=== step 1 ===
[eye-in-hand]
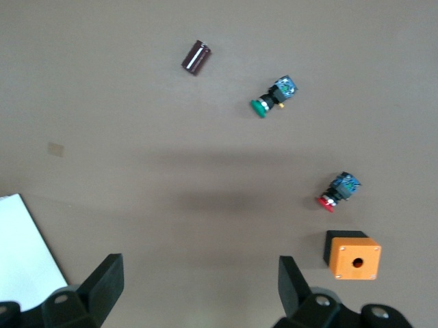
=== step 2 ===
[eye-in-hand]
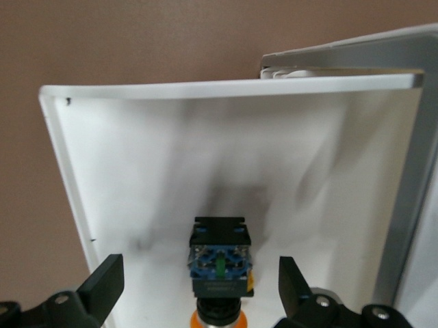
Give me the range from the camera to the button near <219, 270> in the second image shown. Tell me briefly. Looks like 14.8 cm.
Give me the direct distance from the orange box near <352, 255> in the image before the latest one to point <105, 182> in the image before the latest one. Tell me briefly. 49.2 cm
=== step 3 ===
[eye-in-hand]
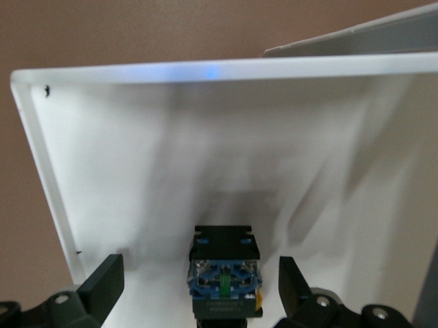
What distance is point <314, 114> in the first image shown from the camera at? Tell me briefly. 49.4 cm from the camera.
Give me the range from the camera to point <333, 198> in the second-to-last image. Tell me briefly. It's 15.6 cm away.
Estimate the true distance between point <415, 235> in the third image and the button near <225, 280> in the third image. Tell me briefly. Just about 10.5 cm.
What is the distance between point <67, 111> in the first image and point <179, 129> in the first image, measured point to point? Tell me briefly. My estimate is 21.2 cm.
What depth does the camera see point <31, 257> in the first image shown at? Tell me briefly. About 49.8 cm.
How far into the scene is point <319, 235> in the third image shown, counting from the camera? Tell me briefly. Point <319, 235> in the third image shown sits about 15.5 cm away.
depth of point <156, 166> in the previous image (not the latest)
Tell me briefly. It's 15.5 cm away.
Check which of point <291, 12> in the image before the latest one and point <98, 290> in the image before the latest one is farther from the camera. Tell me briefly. Farther: point <291, 12> in the image before the latest one
